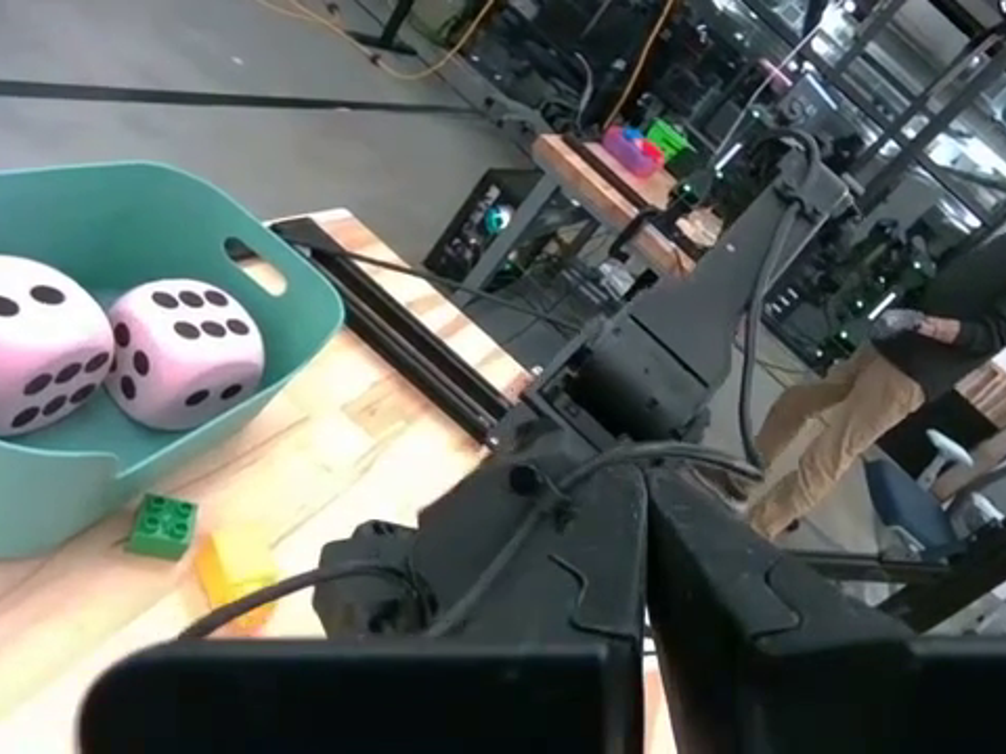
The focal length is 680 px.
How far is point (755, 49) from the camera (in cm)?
417.4
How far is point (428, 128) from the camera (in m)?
3.775
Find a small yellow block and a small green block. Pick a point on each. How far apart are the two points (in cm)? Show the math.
Small yellow block: at (233, 558), depth ≈ 41.7 cm
Small green block: at (164, 522), depth ≈ 41.5 cm
Gap across the image ≈ 4.8 cm
Depth gap = 41.7 − 41.5 = 0.2 cm
Total distance = √(gap across the image² + depth gap²) = √(4.8² + 0.2²) = 4.8 cm
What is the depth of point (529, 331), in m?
2.618
